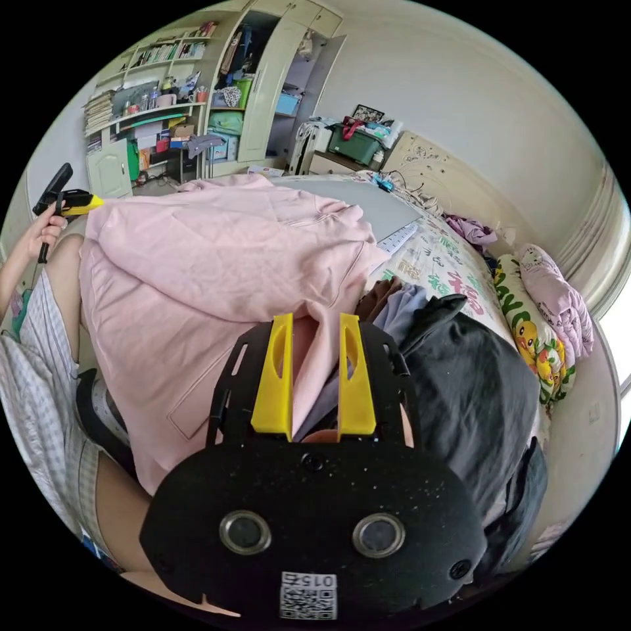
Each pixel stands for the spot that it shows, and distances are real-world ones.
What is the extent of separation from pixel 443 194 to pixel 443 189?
6.0 cm

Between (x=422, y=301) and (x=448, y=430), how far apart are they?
0.604ft

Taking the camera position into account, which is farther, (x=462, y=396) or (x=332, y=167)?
(x=332, y=167)

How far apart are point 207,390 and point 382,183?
1896 mm

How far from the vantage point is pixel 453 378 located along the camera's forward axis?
17.3 cm

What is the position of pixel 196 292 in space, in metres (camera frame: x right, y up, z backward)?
(-0.183, 0.042, -0.253)

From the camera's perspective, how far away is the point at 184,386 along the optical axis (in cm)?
18.5

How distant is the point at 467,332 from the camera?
0.683 feet

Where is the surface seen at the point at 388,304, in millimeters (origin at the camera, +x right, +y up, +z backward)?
(122, 24, -285)

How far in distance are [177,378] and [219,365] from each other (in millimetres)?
60

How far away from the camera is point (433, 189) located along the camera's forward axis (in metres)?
1.467

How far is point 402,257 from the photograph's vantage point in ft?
1.907

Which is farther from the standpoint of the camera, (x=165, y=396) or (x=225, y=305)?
(x=225, y=305)

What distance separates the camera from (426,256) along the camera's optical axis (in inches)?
26.29

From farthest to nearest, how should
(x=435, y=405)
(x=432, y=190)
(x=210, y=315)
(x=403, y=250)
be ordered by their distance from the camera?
(x=432, y=190)
(x=403, y=250)
(x=210, y=315)
(x=435, y=405)

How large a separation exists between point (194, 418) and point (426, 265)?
791 mm

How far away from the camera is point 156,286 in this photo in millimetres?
235

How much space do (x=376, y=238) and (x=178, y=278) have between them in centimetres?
58.6

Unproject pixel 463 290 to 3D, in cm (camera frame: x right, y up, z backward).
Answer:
(63.4, 12.3, -62.3)

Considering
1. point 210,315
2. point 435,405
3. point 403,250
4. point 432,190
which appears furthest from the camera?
point 432,190

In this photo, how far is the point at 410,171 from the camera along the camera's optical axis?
4.884 ft

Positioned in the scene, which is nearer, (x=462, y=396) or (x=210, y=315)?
(x=462, y=396)

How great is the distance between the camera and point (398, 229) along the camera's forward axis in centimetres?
73.5
